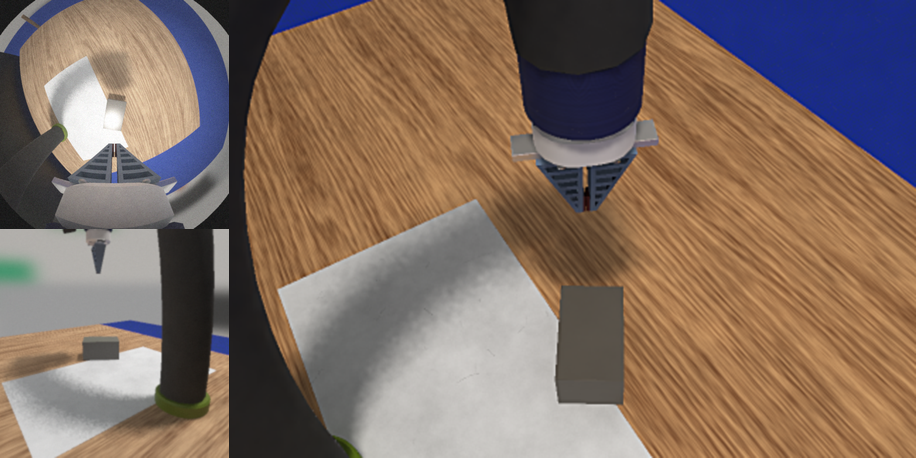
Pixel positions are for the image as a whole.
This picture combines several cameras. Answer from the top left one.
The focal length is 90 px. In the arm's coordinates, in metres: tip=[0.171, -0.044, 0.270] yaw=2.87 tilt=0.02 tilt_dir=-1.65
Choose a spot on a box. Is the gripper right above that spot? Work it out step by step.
Box: at (114, 114)
Where the gripper would land: (114, 114)
Error right in the picture ≈ 0.001 m
Error up in the picture ≈ 0.001 m
Picture right, in the arm's axes = (cos(yaw), sin(yaw)) = (cos(2.87), sin(2.87)) = (-0.963, 0.268)
Picture up, in the arm's axes = (-sin(yaw), cos(yaw)) = (-0.268, -0.963)
Move = error right · picture right + error up · picture up = 0.001 · (-0.963, 0.268) + 0.001 · (-0.268, -0.963) = (-0.001, -0.001) m
New position = tip + move = (0.171, -0.044) + (-0.001, -0.001) = (0.170, -0.045) m
Length of the move = √((-0.001)² + (-0.001)²) = 0.001 m
Lined up (within 0.02 m)? 0.001 < 0.02, so yes
